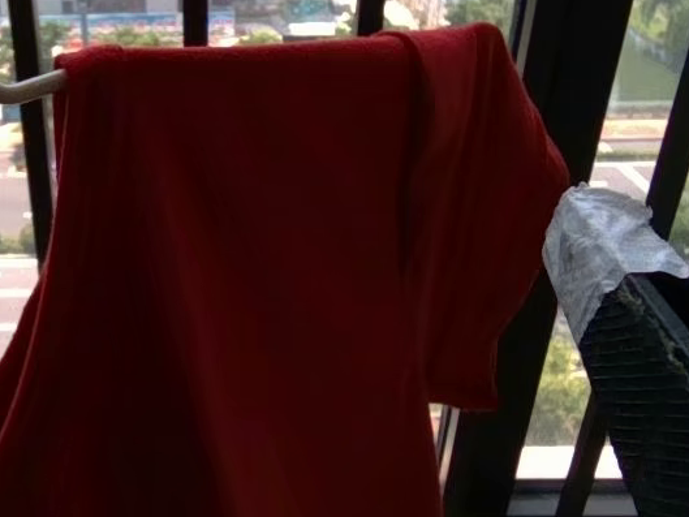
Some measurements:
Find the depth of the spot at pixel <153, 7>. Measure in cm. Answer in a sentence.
The range from the camera to the spot at pixel <153, 7> is 52.1 centimetres.
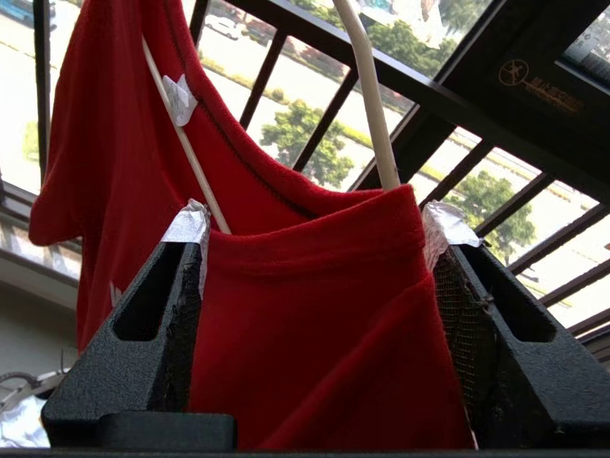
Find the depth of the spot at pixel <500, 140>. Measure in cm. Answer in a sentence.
The range from the camera to the spot at pixel <500, 140> is 57.9 centimetres.
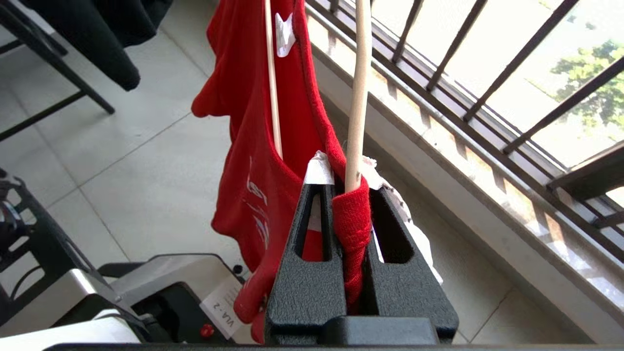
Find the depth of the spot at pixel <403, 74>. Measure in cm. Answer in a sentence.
The range from the camera to the spot at pixel <403, 74> is 74.6 centimetres.
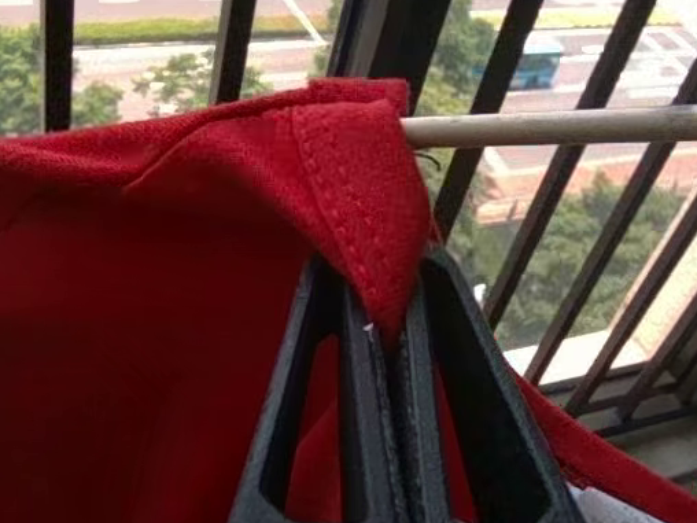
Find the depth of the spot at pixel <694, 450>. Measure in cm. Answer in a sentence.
The range from the camera to the spot at pixel <694, 450> is 103.9 centimetres.
